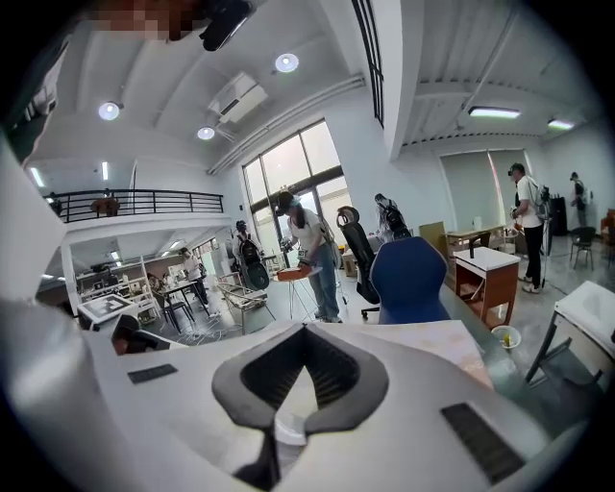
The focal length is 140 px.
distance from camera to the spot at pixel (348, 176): 323cm
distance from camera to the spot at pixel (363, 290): 113cm
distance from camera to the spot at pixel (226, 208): 494cm
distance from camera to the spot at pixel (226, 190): 482cm
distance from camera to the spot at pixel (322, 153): 357cm
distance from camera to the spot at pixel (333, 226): 387cm
